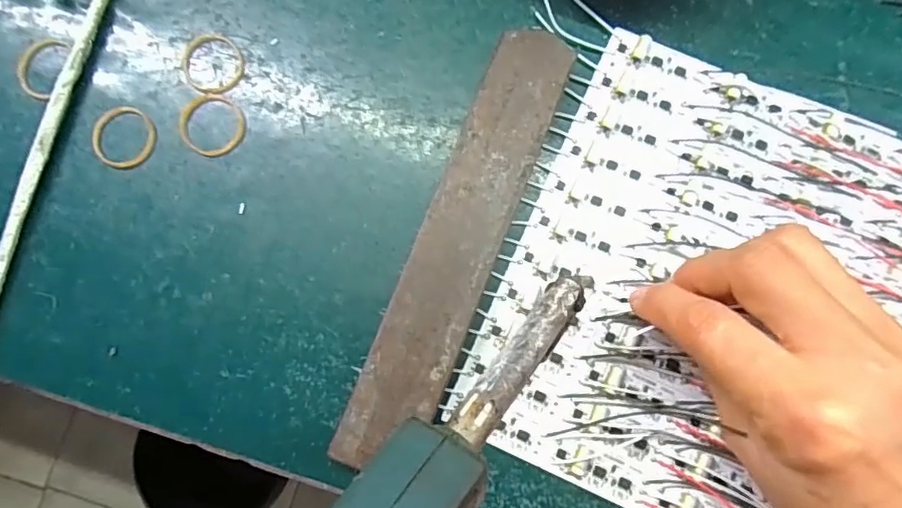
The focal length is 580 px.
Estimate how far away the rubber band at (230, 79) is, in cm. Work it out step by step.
Endpoints: (180, 64), (245, 64)
True span: about 3.0 cm
Span in pixels = 245 - 180 = 65 px
Depth = focal length * true span / span in pixels = 580 * 3.0 / 65 = 26.8 cm
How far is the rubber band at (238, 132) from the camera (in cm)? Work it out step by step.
Endpoints: (178, 125), (247, 125)
True span: about 3.2 cm
Span in pixels = 247 - 178 = 69 px
Depth = focal length * true span / span in pixels = 580 * 3.2 / 69 = 26.9 cm
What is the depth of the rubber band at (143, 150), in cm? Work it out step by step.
Endpoints: (91, 137), (156, 137)
True span: about 3.0 cm
Span in pixels = 156 - 91 = 65 px
Depth = focal length * true span / span in pixels = 580 * 3.0 / 65 = 26.8 cm
